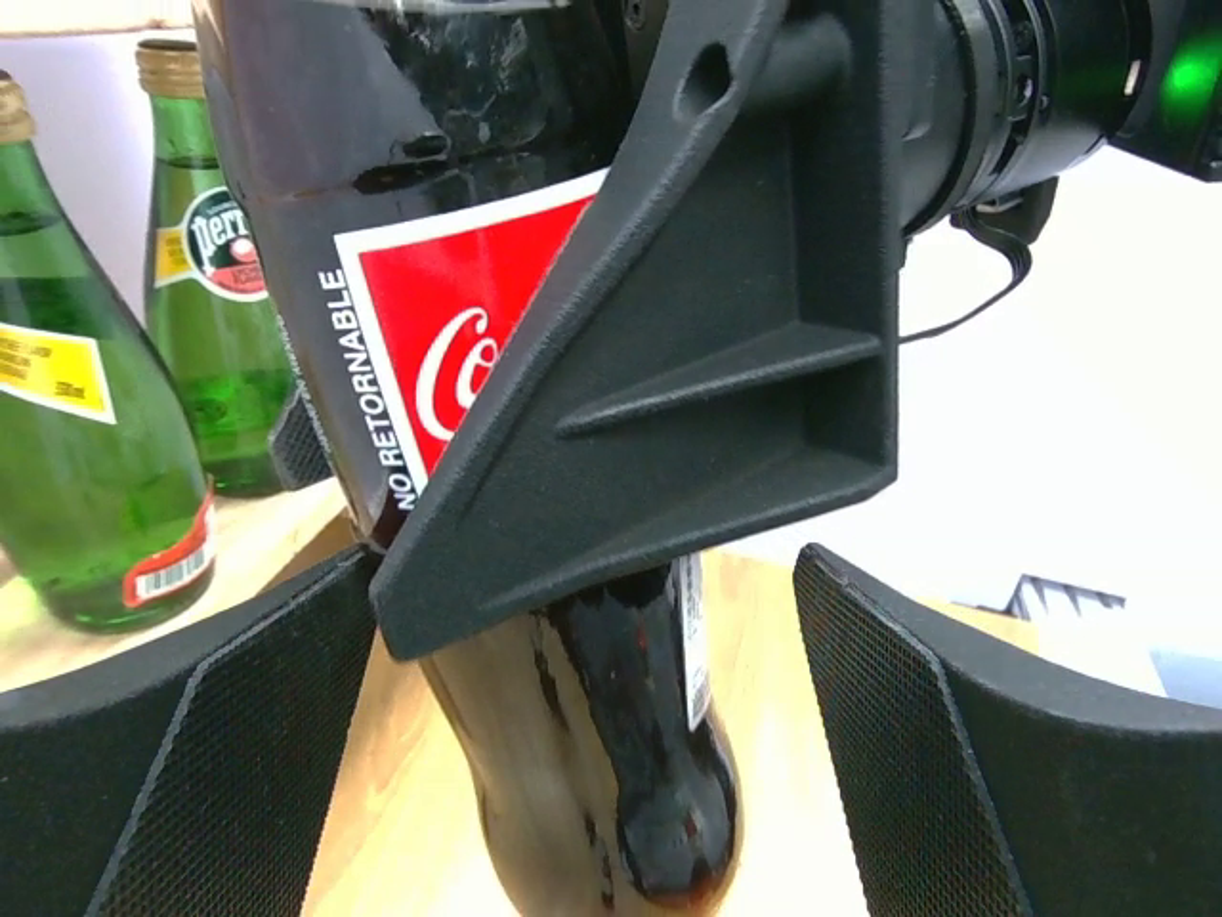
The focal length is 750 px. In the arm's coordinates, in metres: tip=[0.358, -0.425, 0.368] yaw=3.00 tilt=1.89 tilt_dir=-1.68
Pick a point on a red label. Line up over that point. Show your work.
Red label: pixel (443, 285)
Going straight down, the gripper lands at: (584, 562)
Error right in the picture ≈ -0.021 m
Error up in the picture ≈ -0.020 m, after correcting for the viewing angle (in raw pixels, the point is above the landing spot)
Picture right, in the arm's axes = (cos(yaw), sin(yaw)) = (cos(3.00), sin(3.00)) = (-0.990, 0.141)
Picture up, in the arm's axes = (-sin(yaw), cos(yaw)) = (-0.141, -0.990)
Move = error right * picture right + error up * picture up = -0.021 * (-0.990, 0.141) + (-0.020) * (-0.141, -0.990) = (0.024, 0.017) m
Target = tip + move = (0.358, -0.425) + (0.024, 0.017) = (0.382, -0.408) m
Length of the move = sqrt(0.024^2 + 0.017^2) = 0.029 m
Lined up before the move (within 0.02 m)? 0.029 >= 0.02, so no
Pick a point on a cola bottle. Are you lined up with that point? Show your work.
Cola bottle: pixel (417, 157)
Going straight down, the gripper lands at: (584, 562)
Error right in the picture ≈ -0.025 m
Error up in the picture ≈ -0.018 m, after correcting for the viewing angle (in raw pixels, the point is above the landing spot)
Picture right, in the arm's axes = (cos(yaw), sin(yaw)) = (cos(3.00), sin(3.00)) = (-0.990, 0.141)
Picture up, in the arm's axes = (-sin(yaw), cos(yaw)) = (-0.141, -0.990)
Move = error right * picture right + error up * picture up = -0.025 * (-0.990, 0.141) + (-0.018) * (-0.141, -0.990) = (0.027, 0.014) m
Target = tip + move = (0.358, -0.425) + (0.027, 0.014) = (0.385, -0.411) m
Length of the move = sqrt(0.027^2 + 0.014^2) = 0.030 m
Lined up (within 0.02 m)? 0.030 >= 0.02, so no
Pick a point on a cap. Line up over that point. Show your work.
Cap: pixel (167, 62)
Going straight down, the gripper lands at: (584, 562)
Error right in the picture ≈ -0.160 m
Error up in the picture ≈ 0.182 m
Picture right, in the arm's axes = (cos(yaw), sin(yaw)) = (cos(3.00), sin(3.00)) = (-0.990, 0.141)
Picture up, in the arm's axes = (-sin(yaw), cos(yaw)) = (-0.141, -0.990)
Move = error right * picture right + error up * picture up = -0.160 * (-0.990, 0.141) + 0.182 * (-0.141, -0.990) = (0.133, -0.203) m
Target = tip + move = (0.358, -0.425) + (0.133, -0.203) = (0.491, -0.628) m
Length of the move = sqrt(0.133^2 + (-0.203)^2) = 0.243 m
Lined up before the move (within 0.02 m)? 0.243 >= 0.02, so no
